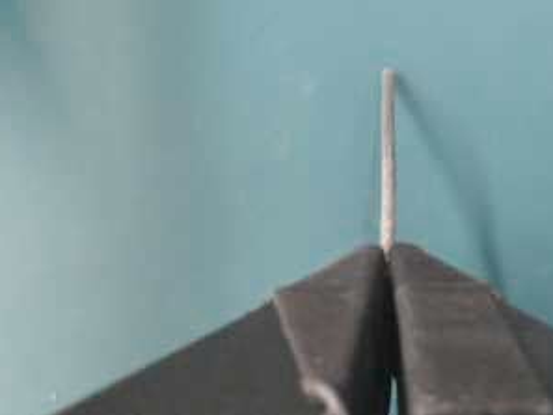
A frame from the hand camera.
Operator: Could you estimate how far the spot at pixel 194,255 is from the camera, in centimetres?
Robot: 20.1cm
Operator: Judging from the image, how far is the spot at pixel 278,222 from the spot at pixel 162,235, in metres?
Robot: 0.019m
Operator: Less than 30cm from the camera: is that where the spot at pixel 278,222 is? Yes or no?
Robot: yes
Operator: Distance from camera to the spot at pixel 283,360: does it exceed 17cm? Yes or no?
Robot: no
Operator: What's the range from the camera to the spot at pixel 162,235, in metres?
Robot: 0.202m
